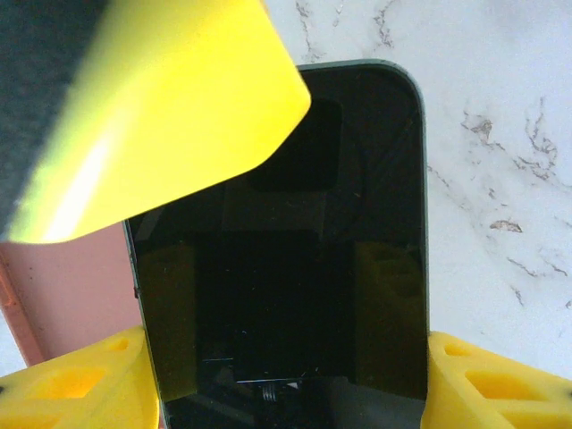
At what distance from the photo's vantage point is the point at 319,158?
78 millimetres

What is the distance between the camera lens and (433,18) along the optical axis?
0.475ft

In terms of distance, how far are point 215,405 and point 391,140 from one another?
3.14 inches

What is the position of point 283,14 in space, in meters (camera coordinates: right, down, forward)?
(-0.001, -0.084, 0.144)

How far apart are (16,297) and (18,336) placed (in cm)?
1.7

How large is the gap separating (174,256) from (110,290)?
93 mm

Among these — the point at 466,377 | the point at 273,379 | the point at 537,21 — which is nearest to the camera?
the point at 466,377

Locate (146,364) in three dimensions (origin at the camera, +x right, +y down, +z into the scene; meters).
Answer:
(-0.034, 0.035, 0.084)

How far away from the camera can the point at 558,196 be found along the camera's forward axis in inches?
6.10

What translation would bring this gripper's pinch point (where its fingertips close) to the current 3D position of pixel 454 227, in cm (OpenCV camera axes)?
(7.5, -3.2, 6.3)

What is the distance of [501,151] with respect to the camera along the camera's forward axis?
0.152 meters

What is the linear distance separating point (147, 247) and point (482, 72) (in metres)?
0.149

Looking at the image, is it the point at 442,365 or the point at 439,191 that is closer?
the point at 442,365

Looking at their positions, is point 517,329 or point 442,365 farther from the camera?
point 517,329

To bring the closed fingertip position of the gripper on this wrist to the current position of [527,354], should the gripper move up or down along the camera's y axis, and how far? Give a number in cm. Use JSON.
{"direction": "down", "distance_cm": 2.9}

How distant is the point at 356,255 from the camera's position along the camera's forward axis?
0.272ft

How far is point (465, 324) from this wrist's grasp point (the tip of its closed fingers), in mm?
109

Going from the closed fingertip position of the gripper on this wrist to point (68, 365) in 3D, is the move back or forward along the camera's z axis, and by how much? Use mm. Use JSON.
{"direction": "back", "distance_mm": 21}

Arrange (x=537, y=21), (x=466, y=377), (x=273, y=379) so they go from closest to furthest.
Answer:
(x=466, y=377)
(x=273, y=379)
(x=537, y=21)

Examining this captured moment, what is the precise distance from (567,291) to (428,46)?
0.420ft

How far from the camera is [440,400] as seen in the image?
3.01 inches

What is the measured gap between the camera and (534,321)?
6.41 inches

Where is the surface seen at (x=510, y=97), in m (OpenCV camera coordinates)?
(0.096, -0.051, 0.149)

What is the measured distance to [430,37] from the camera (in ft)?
0.478

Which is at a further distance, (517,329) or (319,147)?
(517,329)

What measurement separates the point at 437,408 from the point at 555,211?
0.410 ft

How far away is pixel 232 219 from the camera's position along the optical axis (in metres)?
0.082
